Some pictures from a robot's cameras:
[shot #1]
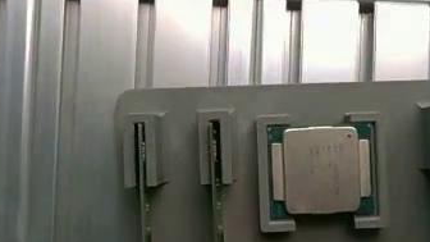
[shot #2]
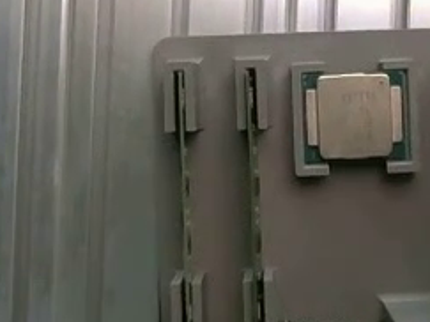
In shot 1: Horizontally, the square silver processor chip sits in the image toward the right.
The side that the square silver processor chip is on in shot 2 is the right.
